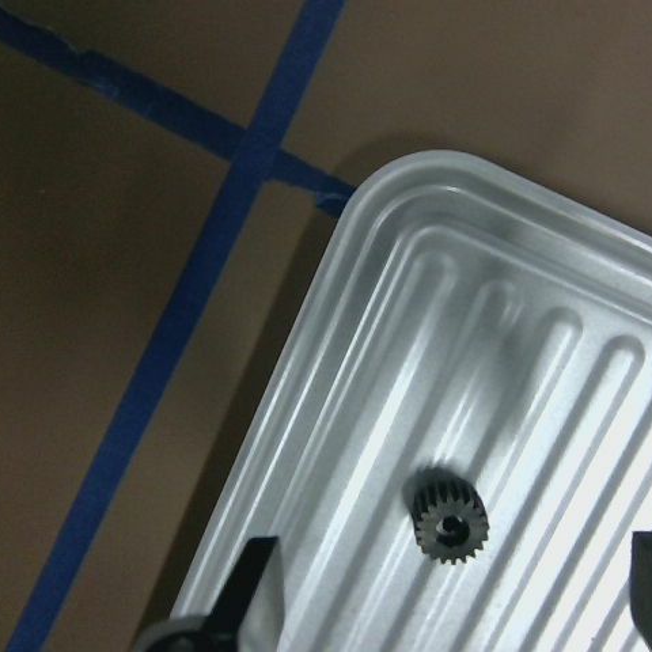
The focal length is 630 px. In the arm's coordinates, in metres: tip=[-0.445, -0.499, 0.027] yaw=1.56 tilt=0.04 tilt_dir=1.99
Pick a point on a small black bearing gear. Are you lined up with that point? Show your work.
Small black bearing gear: at (450, 516)
Where the gripper would land: (446, 524)
Error right in the image ≈ 0.001 m
Error up in the image ≈ 0.001 m
Image right, in the arm's axes = (cos(yaw), sin(yaw)) = (cos(1.56), sin(1.56)) = (0.011, 1.000)
Image up, in the arm's axes = (-sin(yaw), cos(yaw)) = (-1.000, 0.011)
Move = error right × image right + error up × image up = 0.001 × (0.011, 1.000) + 0.001 × (-1.000, 0.011) = (-0.001, 0.001) m
Goal = tip + move = (-0.445, -0.499) + (-0.001, 0.001) = (-0.446, -0.498) m
Length of the move = √((-0.001)² + 0.001²) = 0.001 m
Lined up (within 0.02 m)? 0.001 < 0.02, so yes
